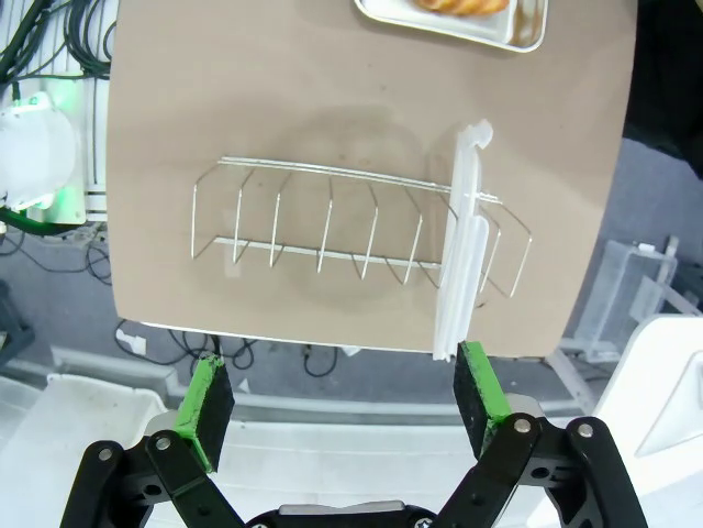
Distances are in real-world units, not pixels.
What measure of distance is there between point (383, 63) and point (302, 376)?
1.419 m

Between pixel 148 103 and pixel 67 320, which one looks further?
pixel 67 320

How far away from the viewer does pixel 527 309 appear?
0.486m

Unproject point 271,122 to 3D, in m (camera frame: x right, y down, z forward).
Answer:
(-0.079, -0.149, 0.375)

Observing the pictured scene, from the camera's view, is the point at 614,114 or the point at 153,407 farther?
the point at 153,407

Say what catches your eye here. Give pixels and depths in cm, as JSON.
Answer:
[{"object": "rack", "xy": [331, 226], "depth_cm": 42.2}]

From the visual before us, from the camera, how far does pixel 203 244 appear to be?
0.419m

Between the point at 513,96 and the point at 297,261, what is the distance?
11.74 inches

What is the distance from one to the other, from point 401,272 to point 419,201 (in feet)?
0.271

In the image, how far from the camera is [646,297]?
150.5cm

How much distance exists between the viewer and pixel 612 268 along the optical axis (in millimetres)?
1428

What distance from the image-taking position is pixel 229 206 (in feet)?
1.330

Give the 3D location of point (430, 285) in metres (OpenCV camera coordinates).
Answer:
(0.091, 0.015, 0.459)

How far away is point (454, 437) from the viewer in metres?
1.636

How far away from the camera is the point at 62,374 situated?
1446mm

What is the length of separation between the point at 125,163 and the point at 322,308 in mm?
278

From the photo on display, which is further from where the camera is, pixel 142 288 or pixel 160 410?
pixel 160 410

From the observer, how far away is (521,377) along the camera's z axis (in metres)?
1.706
